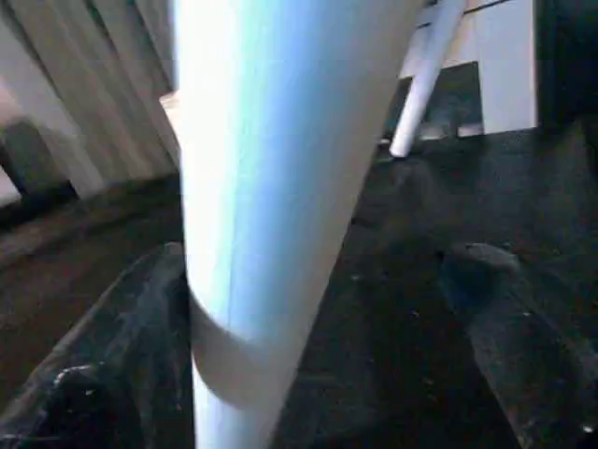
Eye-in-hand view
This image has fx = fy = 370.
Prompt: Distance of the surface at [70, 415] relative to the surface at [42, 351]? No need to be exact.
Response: about 37 cm

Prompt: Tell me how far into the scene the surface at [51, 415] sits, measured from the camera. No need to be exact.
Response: about 5 cm

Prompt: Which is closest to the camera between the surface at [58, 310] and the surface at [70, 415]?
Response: the surface at [70, 415]

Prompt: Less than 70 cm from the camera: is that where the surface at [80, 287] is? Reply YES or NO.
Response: YES

